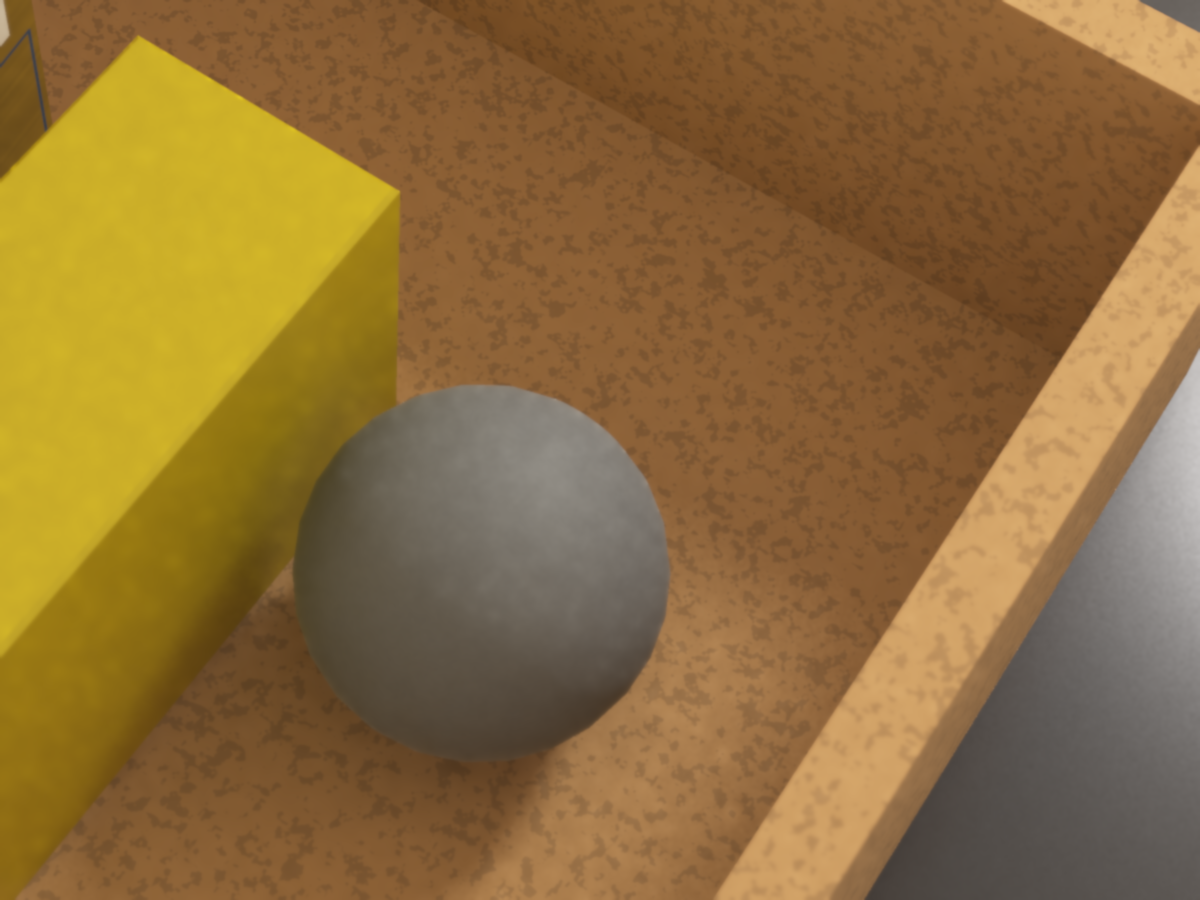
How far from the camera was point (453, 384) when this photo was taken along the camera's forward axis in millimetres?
437

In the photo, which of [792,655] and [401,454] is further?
[792,655]

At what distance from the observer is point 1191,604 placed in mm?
433

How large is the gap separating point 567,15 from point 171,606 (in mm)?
126

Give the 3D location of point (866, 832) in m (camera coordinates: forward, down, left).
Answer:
(0.329, 0.045, -0.031)

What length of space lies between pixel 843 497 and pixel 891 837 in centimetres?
6.9

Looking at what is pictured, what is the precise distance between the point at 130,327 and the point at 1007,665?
0.479 feet

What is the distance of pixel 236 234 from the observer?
36.8cm

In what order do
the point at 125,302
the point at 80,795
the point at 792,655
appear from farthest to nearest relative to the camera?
the point at 792,655, the point at 80,795, the point at 125,302

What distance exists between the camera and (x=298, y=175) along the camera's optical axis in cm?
37.3

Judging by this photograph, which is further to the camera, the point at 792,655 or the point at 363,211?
the point at 792,655

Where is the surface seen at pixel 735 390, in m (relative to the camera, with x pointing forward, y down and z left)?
(0.440, -0.009, -0.021)

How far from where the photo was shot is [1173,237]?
37.3 centimetres

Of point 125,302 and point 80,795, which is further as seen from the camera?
point 80,795

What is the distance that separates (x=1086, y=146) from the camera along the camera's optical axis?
15.91 inches

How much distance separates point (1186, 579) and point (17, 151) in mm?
191

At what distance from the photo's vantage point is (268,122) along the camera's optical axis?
377 mm

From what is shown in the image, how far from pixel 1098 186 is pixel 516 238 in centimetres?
9.6

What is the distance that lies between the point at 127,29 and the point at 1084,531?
0.178 m

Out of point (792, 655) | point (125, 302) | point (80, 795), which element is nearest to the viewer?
point (125, 302)

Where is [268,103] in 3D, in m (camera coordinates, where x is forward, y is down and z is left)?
(0.460, -0.057, 0.055)

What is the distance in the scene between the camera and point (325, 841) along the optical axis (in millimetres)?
399

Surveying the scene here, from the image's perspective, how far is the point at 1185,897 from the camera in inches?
16.11
